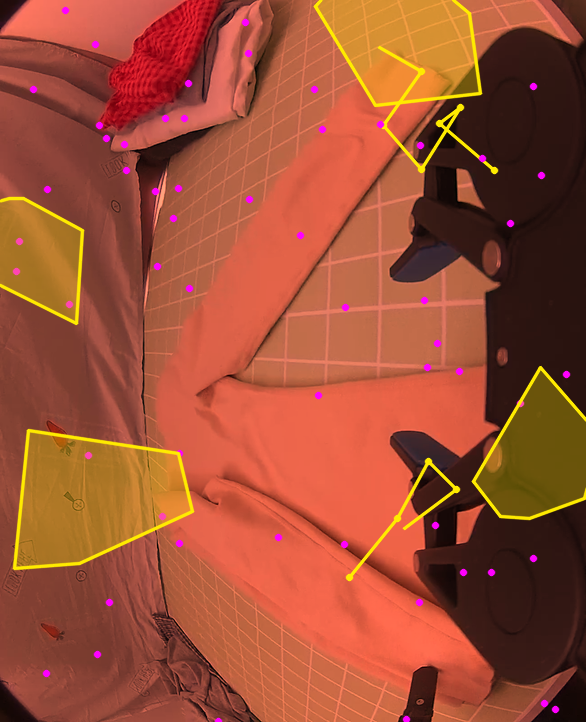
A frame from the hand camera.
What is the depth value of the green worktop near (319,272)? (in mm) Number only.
266
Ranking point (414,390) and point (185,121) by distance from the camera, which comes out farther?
point (185,121)
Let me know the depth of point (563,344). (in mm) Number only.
39
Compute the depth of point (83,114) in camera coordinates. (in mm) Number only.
422
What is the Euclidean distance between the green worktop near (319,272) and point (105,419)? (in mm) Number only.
510
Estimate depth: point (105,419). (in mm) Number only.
533
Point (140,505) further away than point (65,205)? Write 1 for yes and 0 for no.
1
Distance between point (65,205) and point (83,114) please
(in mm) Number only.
211
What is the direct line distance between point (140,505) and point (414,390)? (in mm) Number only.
612
